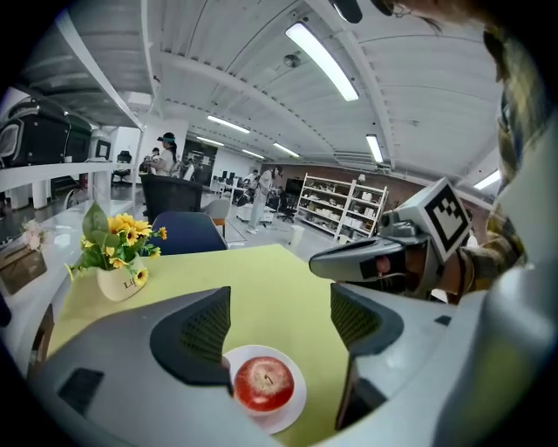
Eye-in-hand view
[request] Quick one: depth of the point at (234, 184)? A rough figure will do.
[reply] Depth: 15 ft.
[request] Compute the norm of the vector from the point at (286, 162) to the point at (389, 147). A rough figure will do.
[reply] 13 ft
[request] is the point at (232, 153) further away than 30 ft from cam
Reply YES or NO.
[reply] NO
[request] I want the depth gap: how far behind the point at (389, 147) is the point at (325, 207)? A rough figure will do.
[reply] I'd say 8 ft.
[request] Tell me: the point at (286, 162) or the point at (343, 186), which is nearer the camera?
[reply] The point at (343, 186) sits closer.
